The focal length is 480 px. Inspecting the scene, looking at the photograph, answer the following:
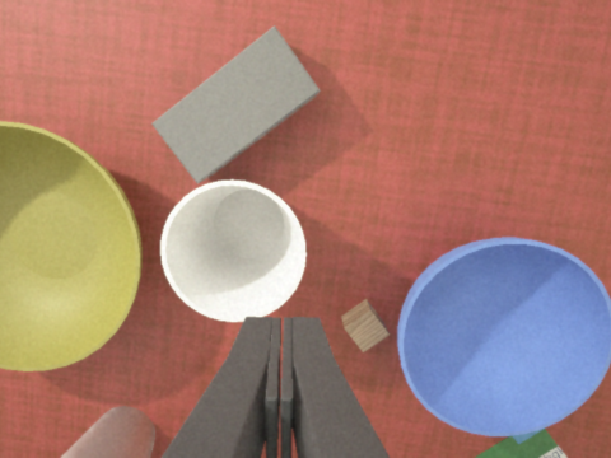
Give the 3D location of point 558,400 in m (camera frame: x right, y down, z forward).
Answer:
(0.187, 0.127, 0.367)

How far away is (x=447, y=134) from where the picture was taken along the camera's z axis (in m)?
0.38

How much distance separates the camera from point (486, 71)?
0.37m

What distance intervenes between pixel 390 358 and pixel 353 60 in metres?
0.25

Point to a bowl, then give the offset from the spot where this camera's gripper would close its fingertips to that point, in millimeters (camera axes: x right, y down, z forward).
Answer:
(505, 336), offset (172, 55, 266)

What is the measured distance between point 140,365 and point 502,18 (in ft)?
1.32

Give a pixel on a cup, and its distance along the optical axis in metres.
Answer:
[233,251], 0.389 metres

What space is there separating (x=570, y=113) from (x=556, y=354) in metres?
0.18

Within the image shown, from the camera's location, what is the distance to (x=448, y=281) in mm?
394

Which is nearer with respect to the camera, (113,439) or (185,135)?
(185,135)

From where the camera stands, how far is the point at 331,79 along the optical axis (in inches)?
14.43

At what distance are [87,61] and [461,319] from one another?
14.35 inches

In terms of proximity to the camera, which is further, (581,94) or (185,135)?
(581,94)

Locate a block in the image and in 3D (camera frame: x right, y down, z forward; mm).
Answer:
[237, 106], at (-48, -86, 330)

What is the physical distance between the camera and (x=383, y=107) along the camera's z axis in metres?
0.37

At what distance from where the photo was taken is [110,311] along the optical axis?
370 mm

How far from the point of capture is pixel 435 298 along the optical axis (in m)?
0.40

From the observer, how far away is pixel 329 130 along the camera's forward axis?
374mm

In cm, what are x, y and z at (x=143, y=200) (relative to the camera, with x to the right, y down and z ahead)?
(-13.3, -2.3, 38.3)
